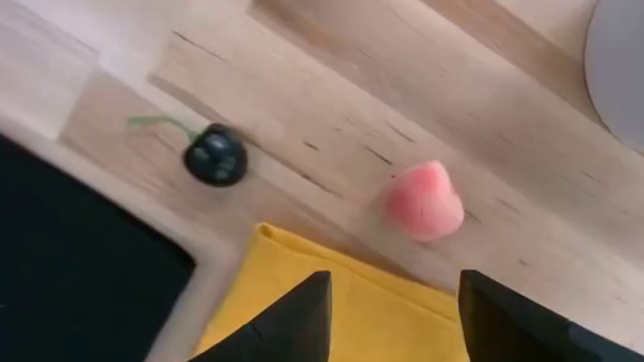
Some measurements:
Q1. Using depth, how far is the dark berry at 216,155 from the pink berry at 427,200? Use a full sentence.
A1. The actual distance between the dark berry at 216,155 and the pink berry at 427,200 is close to 8.5 cm.

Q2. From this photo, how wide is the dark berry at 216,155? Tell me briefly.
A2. The dark berry at 216,155 is approximately 2.4 cm in width.

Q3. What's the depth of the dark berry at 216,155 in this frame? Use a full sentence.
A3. The image puts the dark berry at 216,155 at a depth of 16.4 cm.

